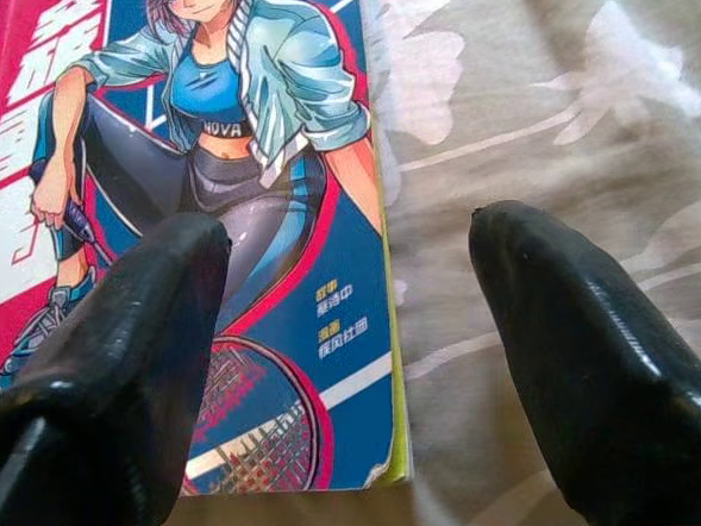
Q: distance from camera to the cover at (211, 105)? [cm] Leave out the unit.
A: 15
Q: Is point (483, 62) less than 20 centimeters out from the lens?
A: yes
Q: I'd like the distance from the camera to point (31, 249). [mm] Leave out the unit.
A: 155
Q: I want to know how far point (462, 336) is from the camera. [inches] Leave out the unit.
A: 5
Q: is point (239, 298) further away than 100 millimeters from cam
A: yes
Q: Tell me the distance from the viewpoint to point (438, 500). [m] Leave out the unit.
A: 0.12
